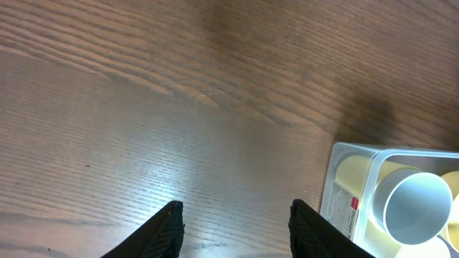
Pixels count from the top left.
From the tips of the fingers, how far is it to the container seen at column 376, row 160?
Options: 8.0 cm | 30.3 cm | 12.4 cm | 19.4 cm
19.4 cm
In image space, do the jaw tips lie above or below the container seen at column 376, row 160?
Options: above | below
below
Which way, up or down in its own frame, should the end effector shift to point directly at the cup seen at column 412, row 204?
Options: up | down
down
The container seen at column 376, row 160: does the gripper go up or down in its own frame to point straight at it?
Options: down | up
down
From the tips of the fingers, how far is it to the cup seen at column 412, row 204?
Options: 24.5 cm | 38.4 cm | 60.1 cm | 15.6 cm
24.5 cm
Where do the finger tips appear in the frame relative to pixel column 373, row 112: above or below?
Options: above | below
below
